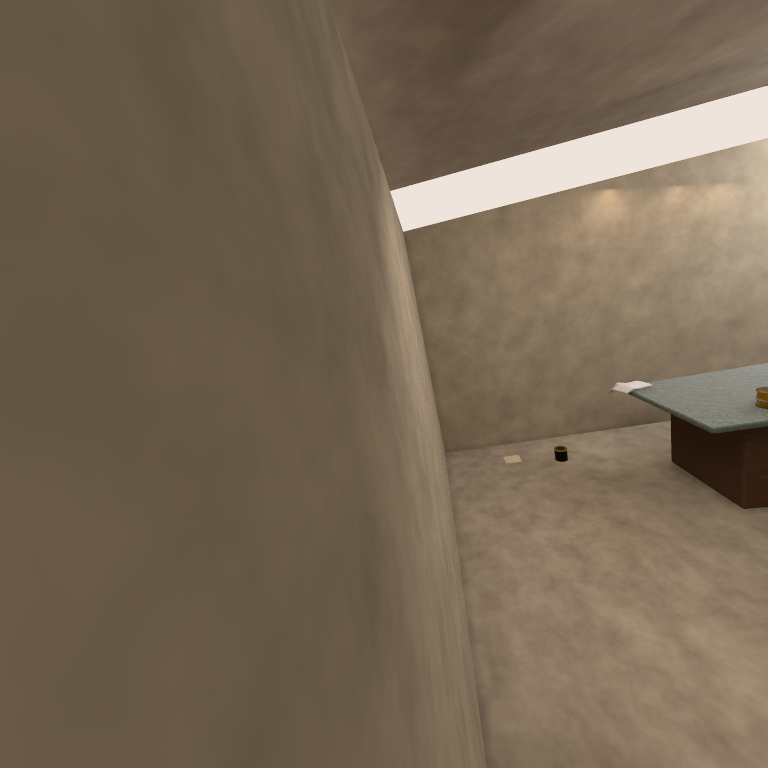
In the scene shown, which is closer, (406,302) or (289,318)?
(289,318)

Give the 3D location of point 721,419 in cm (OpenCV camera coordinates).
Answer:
(213.0, 22.4, 210.2)

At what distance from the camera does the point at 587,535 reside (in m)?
2.36

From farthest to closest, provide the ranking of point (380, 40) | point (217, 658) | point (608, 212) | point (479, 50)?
1. point (608, 212)
2. point (479, 50)
3. point (380, 40)
4. point (217, 658)

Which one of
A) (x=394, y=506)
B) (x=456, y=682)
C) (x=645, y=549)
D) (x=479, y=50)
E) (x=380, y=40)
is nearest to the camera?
(x=394, y=506)

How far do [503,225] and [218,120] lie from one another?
12.208ft

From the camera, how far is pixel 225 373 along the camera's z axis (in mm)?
147

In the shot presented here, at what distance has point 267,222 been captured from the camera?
8.60 inches

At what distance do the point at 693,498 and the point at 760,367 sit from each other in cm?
128.6

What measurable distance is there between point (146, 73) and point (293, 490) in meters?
0.20

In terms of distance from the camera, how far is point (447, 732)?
0.56 metres

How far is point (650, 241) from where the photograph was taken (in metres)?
3.24

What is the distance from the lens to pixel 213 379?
5.45 inches

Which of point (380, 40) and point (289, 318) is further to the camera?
point (380, 40)

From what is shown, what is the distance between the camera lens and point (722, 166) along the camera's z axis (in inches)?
119.18

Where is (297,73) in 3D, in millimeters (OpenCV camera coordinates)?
(-95, -340, 364)

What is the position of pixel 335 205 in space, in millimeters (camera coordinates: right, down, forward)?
(-63, -233, 434)

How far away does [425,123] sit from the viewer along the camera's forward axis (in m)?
2.32

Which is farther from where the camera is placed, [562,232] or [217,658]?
[562,232]

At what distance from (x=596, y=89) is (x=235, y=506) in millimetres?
3474

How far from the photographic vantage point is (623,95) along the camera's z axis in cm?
255.0

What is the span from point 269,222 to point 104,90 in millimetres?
112
